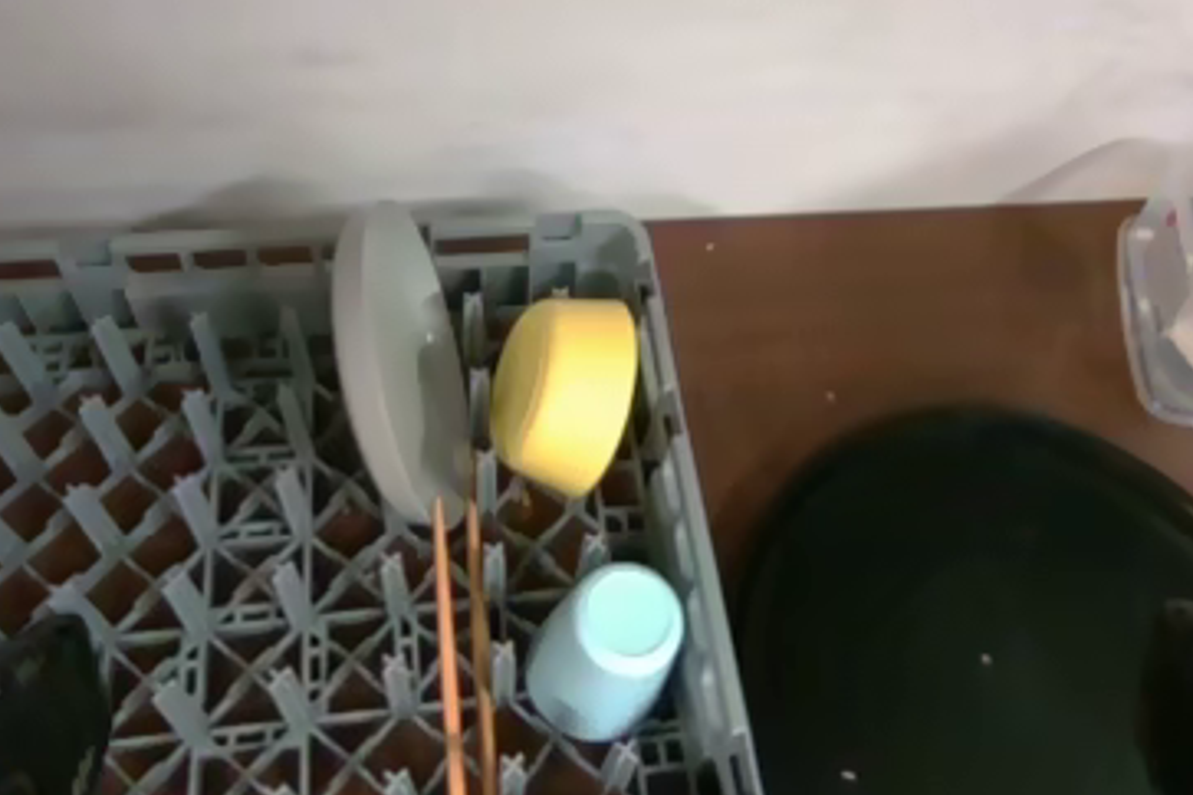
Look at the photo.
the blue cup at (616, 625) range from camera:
52 centimeters
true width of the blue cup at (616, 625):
7 centimeters
